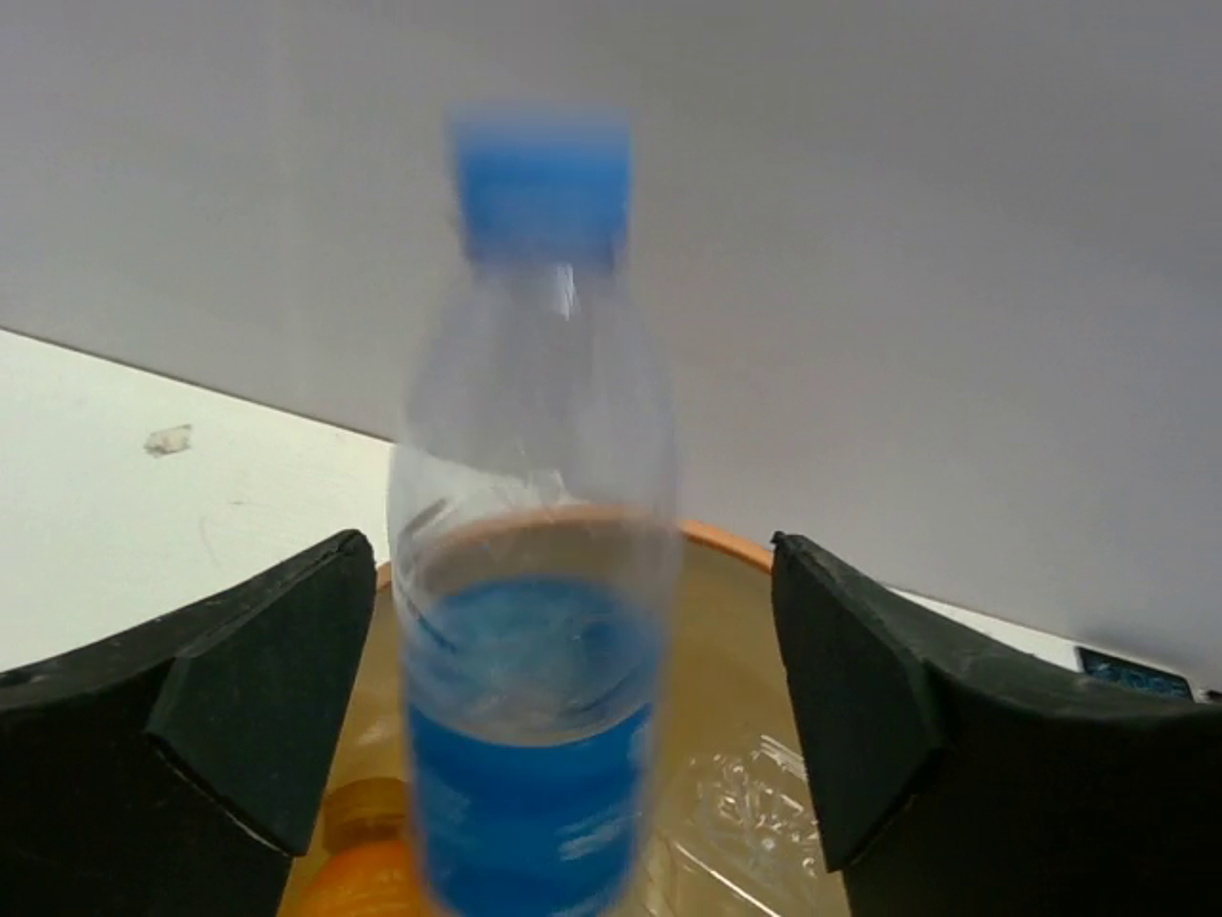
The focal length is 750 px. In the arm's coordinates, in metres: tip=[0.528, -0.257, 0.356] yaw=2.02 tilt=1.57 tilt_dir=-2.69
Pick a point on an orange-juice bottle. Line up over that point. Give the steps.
Orange-juice bottle: pixel (367, 879)
Going straight down, the gripper lands at: (415, 876)
Error right in the picture ≈ -0.026 m
Error up in the picture ≈ -0.024 m
Picture right, in the arm's axes = (cos(yaw), sin(yaw)) = (cos(2.02), sin(2.02)) = (-0.434, 0.901)
Picture up, in the arm's axes = (-sin(yaw), cos(yaw)) = (-0.901, -0.434)
Move = error right · picture right + error up · picture up = -0.026 · (-0.434, 0.901) + (-0.024) · (-0.901, -0.434) = (0.033, -0.013) m
Target = tip + move = (0.528, -0.257) + (0.033, -0.013) = (0.561, -0.270) m
Distance to move = √(0.033² + (-0.013)²) = 0.035 m
Lined up to begin with (within 0.02 m)? 0.035 ≥ 0.02, so no
